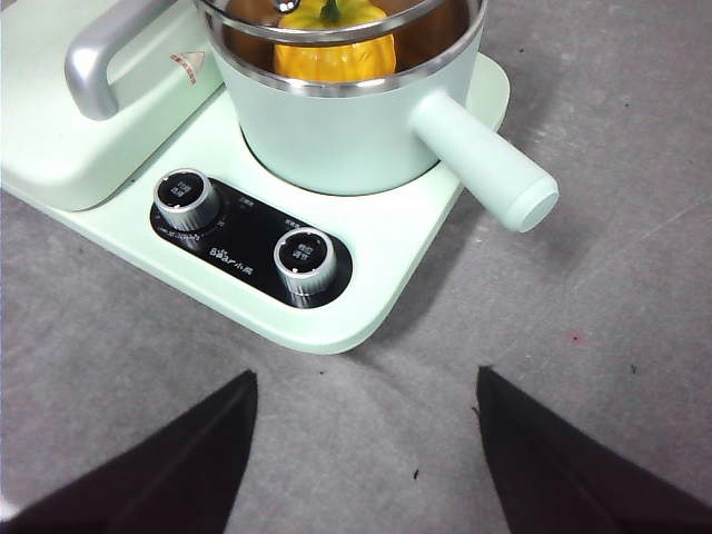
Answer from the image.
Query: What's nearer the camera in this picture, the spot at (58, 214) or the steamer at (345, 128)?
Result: the steamer at (345, 128)
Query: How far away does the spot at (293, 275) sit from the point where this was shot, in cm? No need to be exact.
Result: roughly 27 centimeters
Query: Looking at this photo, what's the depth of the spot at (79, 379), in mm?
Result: roughly 318 millimeters
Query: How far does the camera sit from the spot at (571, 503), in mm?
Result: roughly 76 millimeters
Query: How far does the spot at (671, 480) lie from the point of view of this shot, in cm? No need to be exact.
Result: roughly 28 centimeters
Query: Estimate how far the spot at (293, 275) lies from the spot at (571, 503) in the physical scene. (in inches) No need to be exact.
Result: roughly 8 inches
